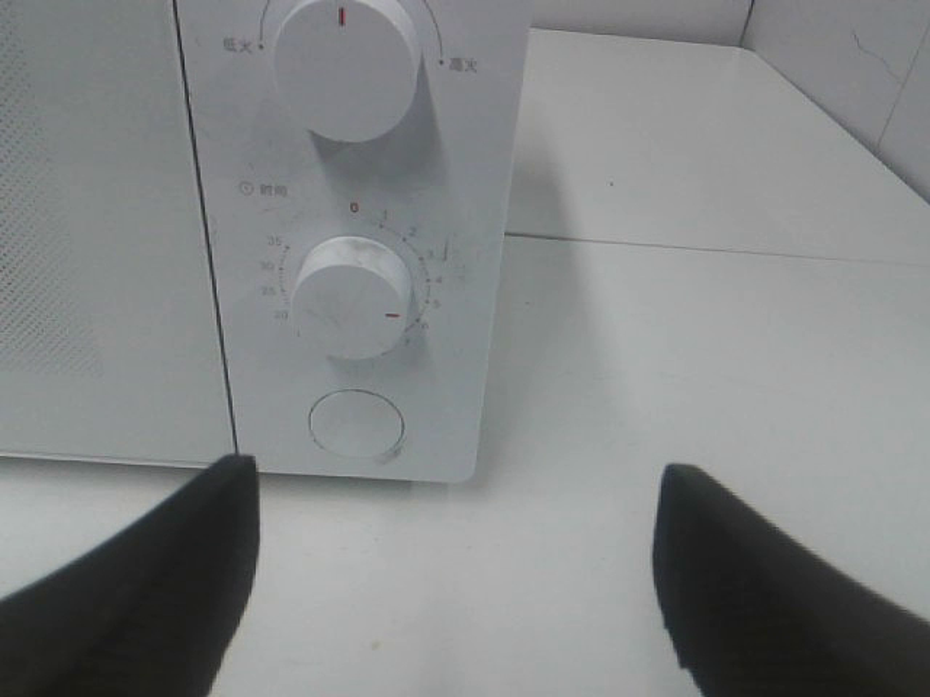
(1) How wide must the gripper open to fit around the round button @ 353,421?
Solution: 35 mm
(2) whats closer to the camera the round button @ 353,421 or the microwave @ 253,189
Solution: the microwave
